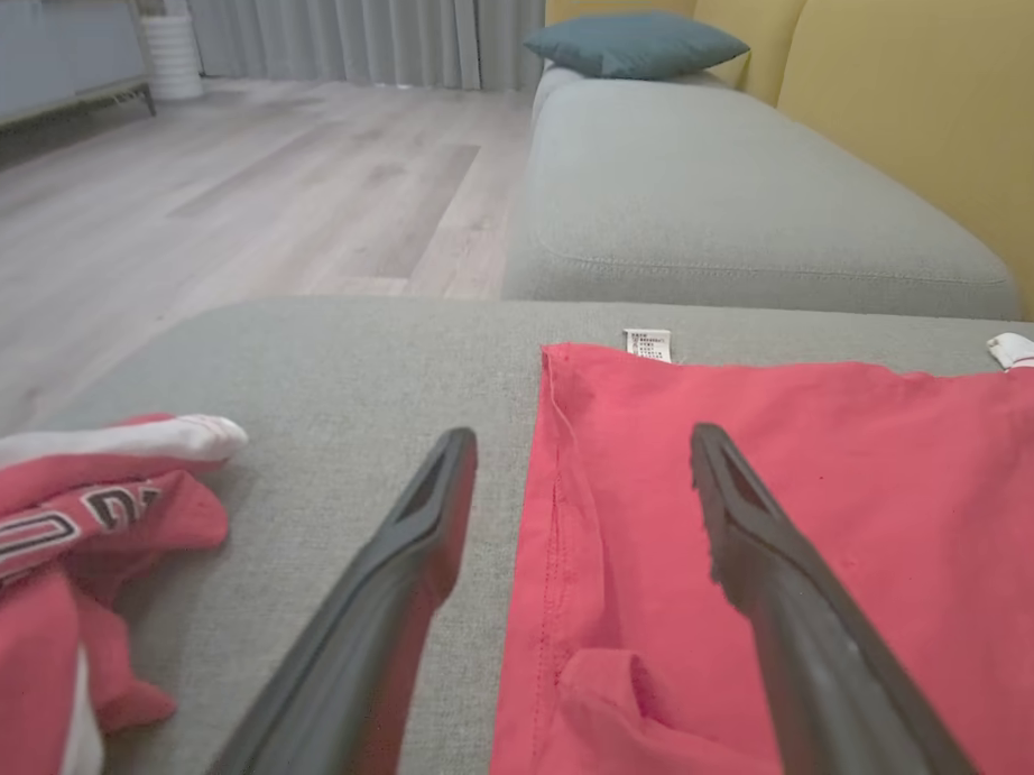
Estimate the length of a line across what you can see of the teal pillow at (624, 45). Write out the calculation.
True size ≈ 64.1 cm
Opposite edges: (526, 45), (747, 45)
Size in pixels = 747 − 526 = 221 px
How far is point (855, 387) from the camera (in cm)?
28.3
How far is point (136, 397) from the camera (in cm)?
28.2
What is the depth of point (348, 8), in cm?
305.6
